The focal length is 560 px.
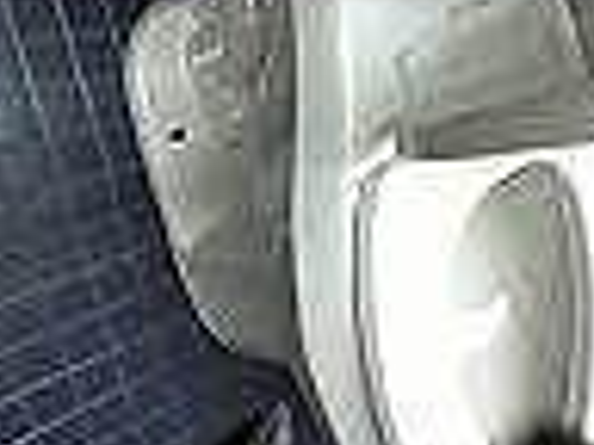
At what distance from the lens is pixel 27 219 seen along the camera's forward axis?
64.5cm

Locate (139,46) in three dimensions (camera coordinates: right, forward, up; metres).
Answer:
(-0.182, 0.666, 0.206)

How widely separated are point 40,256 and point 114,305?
0.337ft

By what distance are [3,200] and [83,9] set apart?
0.773 ft

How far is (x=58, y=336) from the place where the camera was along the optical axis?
668 millimetres

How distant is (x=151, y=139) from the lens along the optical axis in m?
0.68

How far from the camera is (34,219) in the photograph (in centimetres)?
64.8

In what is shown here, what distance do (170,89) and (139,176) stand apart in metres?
0.11

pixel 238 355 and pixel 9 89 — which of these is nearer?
pixel 9 89

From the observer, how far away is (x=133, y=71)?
67.1 cm

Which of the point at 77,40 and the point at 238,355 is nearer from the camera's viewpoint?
the point at 77,40

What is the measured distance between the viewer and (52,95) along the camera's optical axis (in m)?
0.65

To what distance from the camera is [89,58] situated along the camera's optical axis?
67.0 cm

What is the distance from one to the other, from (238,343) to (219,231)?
14.7 cm

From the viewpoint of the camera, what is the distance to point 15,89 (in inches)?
24.85

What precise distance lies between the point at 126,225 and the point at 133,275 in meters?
0.06

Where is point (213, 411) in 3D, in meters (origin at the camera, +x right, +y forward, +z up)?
(-0.113, 0.786, -0.261)

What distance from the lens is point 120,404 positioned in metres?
0.71

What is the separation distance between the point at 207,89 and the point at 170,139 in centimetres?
7.6

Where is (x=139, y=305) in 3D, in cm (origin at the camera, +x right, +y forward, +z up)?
(-19.5, 72.0, -10.4)
